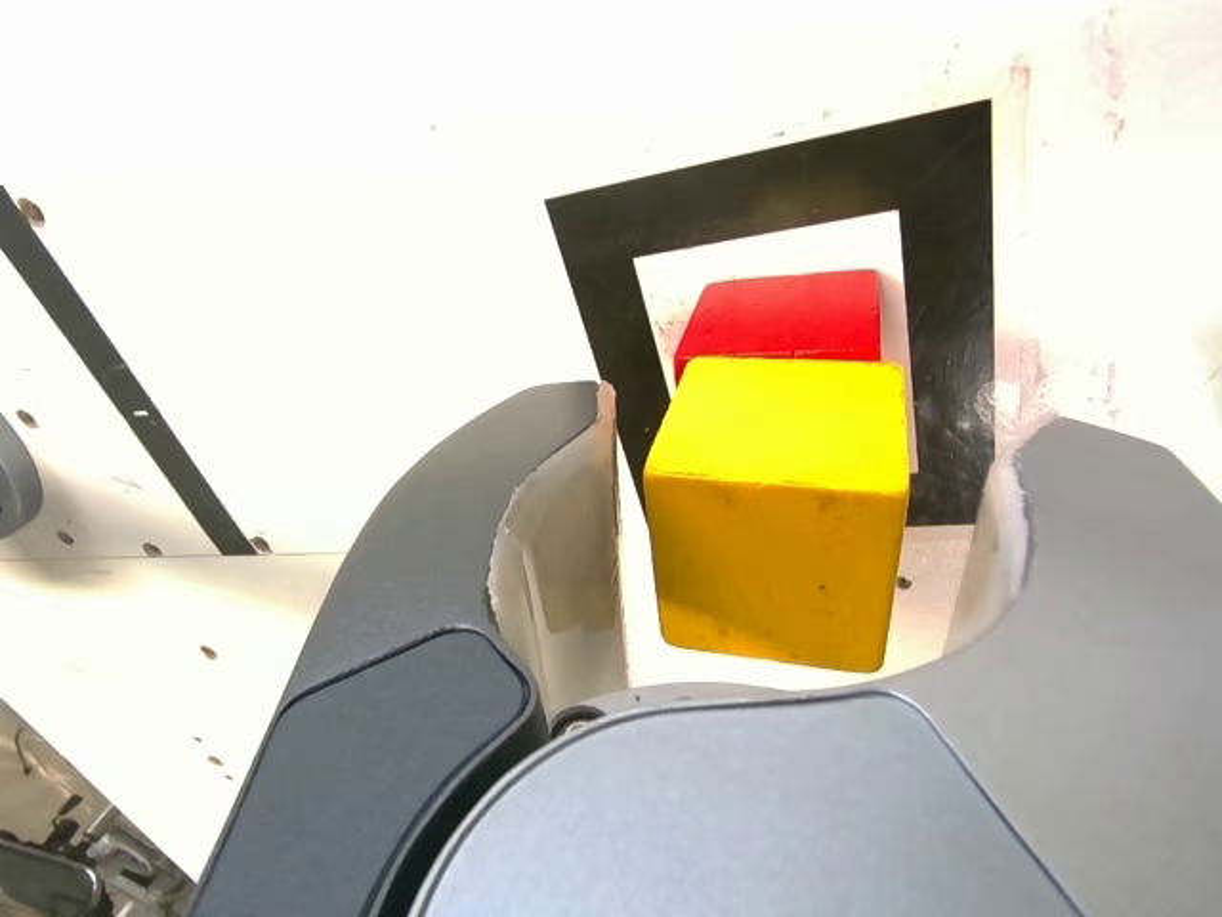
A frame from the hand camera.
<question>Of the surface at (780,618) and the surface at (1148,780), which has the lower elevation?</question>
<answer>surface at (780,618)</answer>
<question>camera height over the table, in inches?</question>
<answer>6.8</answer>
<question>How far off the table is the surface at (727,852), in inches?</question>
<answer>5.7</answer>
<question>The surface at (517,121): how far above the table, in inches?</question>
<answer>0.0</answer>
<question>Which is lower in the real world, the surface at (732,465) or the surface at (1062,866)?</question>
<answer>surface at (732,465)</answer>
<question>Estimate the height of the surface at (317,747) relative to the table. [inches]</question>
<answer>5.6</answer>
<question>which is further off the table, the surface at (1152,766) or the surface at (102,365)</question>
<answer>surface at (1152,766)</answer>
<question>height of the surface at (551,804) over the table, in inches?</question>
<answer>5.7</answer>
